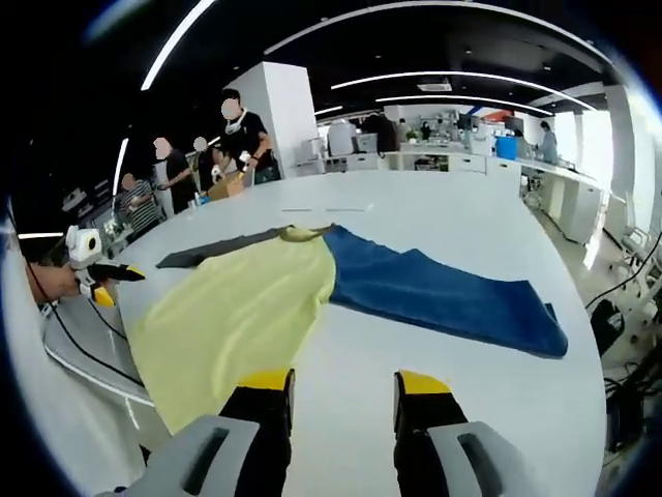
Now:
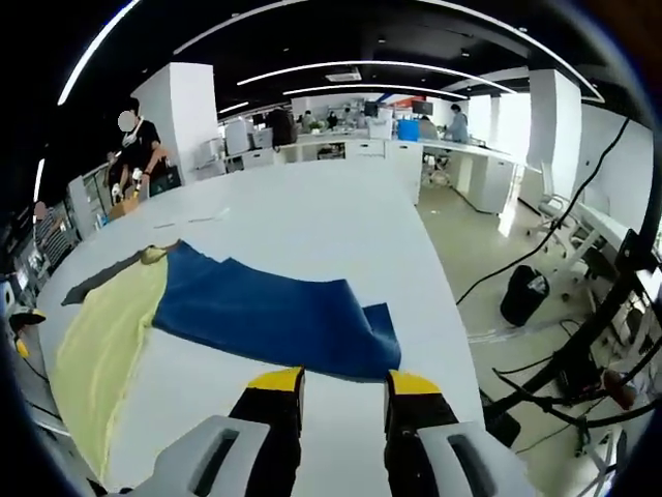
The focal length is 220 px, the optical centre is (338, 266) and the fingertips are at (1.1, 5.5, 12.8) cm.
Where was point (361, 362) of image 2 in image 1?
[547, 343]
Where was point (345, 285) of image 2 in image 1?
[529, 285]
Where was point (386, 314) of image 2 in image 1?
[553, 311]
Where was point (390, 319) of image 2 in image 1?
[555, 315]
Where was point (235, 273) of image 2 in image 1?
[419, 263]
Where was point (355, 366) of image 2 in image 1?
[542, 345]
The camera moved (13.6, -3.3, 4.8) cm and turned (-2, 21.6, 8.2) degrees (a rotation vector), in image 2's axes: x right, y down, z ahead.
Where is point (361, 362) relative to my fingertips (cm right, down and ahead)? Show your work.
In image 1: (547, 343)
Lens distortion: too large to triangulate
Depth: about 16.4 cm
Right of the camera: about 1.8 cm
Down from the camera: about 7.7 cm
Offset = (right, down, depth) - fingertips = (1.8, 7.7, 16.4) - (1.1, 5.5, 12.8) = (0.7, 2.2, 3.6) cm
Between the fingers? no
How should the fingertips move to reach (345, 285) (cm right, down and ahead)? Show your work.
In image 1: (529, 285)
Lens distortion: too large to triangulate
Depth: about 21.5 cm
Right of the camera = (x - centre x) * depth / focal length = (345 - 338) * 21.5 / 220 = 0.7 cm
Down from the camera = (y - centre y) * depth / focal length = (285 - 266) * 21.5 / 220 = 1.9 cm
Offset = (right, down, depth) - fingertips = (0.7, 1.9, 21.5) - (1.1, 5.5, 12.8) = (-0.4, -3.6, 8.7) cm
Between the fingers? no
